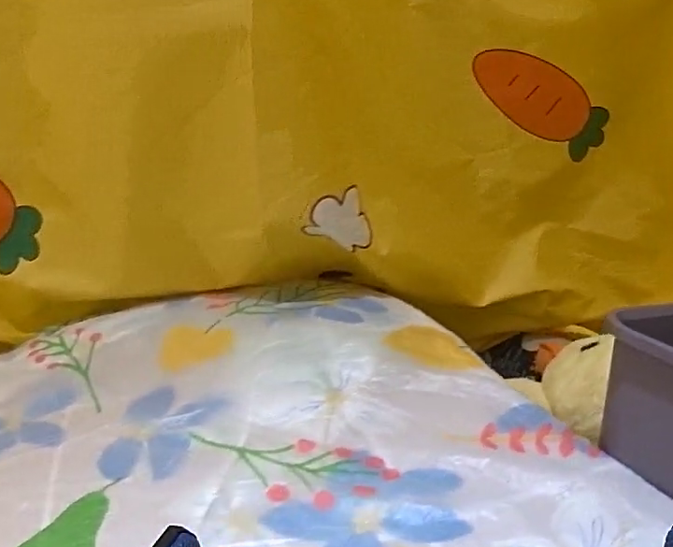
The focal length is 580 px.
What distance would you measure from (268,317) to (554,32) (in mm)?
394

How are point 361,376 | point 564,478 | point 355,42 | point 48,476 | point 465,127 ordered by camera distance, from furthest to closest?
point 465,127
point 355,42
point 361,376
point 48,476
point 564,478

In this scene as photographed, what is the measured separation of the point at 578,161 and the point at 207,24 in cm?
40.8

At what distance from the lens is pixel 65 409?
383 millimetres

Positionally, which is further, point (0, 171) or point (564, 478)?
point (0, 171)

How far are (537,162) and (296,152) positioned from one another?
27.6cm

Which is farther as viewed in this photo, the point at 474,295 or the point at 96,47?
the point at 474,295

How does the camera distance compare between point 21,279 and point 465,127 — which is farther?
point 465,127

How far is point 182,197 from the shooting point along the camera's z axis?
1.469 feet

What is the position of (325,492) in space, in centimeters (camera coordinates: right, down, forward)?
(-0.8, 11.5, 28.8)

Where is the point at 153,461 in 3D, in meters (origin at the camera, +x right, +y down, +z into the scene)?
(-0.115, 0.109, 0.324)

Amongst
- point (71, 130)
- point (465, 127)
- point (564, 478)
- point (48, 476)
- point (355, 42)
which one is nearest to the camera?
point (564, 478)

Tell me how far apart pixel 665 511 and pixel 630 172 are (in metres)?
0.440

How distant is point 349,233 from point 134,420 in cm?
22.7

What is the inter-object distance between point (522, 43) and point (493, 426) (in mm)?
385

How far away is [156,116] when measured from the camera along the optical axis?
1.341 feet

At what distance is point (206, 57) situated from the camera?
38.5 cm

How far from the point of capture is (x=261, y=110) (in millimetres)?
405

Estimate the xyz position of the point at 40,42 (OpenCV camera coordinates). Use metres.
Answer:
(-0.249, -0.198, 0.400)

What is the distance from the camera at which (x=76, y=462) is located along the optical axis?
32.6 centimetres

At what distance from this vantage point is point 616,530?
0.240 m

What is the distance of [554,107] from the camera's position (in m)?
0.544

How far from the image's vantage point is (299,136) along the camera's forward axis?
42.5 cm
